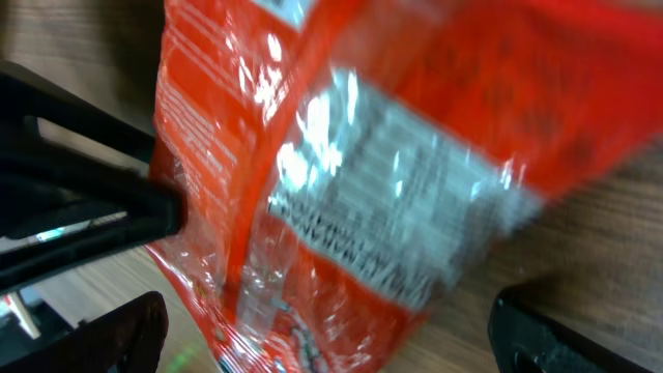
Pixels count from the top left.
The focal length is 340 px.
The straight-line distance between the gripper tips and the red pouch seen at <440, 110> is 62 mm.
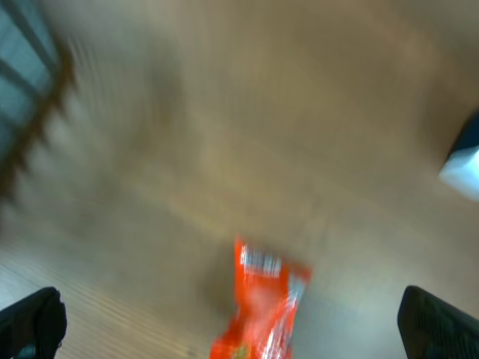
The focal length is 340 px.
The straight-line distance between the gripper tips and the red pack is 300 mm.
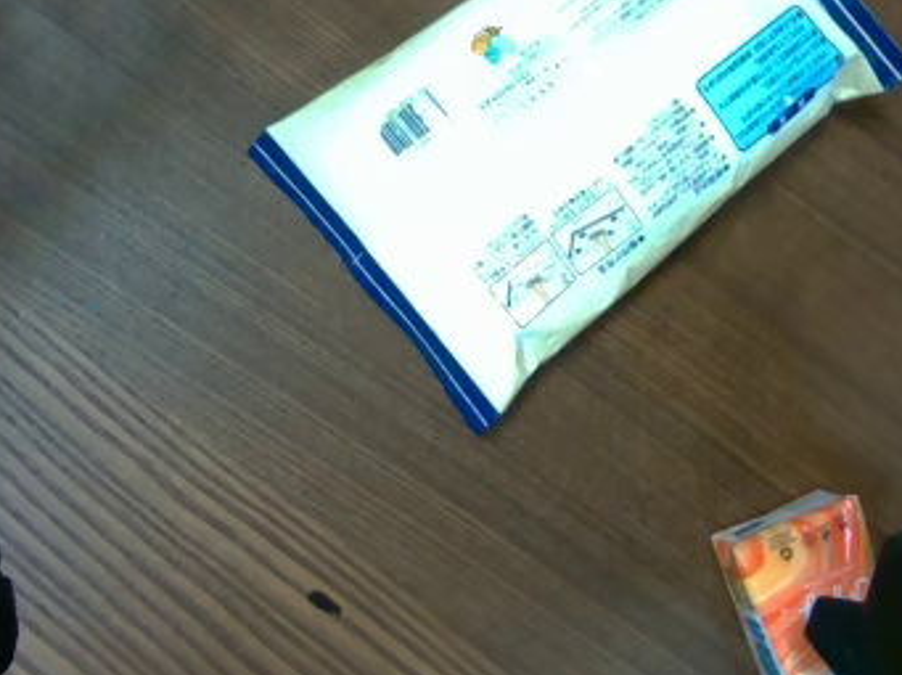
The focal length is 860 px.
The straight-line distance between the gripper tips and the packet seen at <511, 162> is 245 mm.
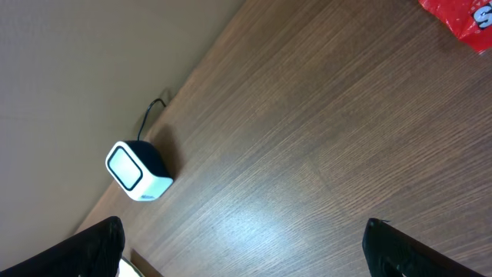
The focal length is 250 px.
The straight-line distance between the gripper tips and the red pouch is 326 mm.
